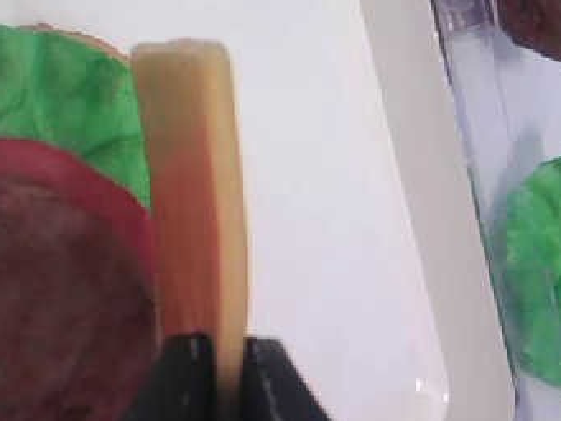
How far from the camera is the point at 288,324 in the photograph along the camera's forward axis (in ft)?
0.919

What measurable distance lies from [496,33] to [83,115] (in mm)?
192

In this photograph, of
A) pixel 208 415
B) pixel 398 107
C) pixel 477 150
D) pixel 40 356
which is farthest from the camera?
pixel 477 150

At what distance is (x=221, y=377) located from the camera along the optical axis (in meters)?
0.109

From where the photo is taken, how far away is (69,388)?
188mm

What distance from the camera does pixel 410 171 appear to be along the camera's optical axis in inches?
11.88

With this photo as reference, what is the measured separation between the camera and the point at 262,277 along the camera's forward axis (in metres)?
0.272

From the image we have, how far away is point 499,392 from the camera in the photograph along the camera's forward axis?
12.46 inches

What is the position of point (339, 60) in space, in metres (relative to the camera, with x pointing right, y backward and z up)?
(0.021, -0.284, 0.053)

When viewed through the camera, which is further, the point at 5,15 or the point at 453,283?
the point at 453,283

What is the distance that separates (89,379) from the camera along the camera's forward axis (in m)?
0.190

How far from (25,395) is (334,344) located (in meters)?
0.135

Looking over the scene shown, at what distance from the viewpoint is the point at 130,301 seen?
0.625ft

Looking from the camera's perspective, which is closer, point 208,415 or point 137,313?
point 208,415

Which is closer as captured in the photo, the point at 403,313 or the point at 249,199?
the point at 249,199

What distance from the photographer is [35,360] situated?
0.596 ft

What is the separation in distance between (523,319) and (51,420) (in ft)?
0.663

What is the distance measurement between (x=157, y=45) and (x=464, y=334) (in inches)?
8.61

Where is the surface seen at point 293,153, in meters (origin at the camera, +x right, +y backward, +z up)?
(0.004, -0.275, 0.019)

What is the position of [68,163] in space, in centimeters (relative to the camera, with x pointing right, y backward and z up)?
(-5.1, -19.2, 1.1)

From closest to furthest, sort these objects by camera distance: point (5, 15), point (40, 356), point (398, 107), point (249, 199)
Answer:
point (40, 356)
point (5, 15)
point (249, 199)
point (398, 107)

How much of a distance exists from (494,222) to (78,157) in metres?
0.188

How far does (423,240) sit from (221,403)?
21.3 cm
